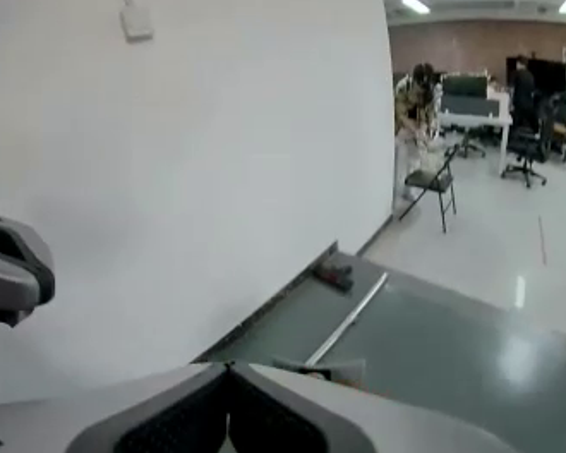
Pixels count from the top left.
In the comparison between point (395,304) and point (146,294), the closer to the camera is point (146,294).
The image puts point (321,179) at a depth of 144.0 cm.
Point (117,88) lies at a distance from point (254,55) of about 55.5 cm.
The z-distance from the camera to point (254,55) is 91.3 cm.
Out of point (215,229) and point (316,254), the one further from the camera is point (316,254).
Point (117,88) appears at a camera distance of 58.6 cm.
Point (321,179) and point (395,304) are 77.1 cm apart.
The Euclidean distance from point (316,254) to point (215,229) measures 79.5 cm.
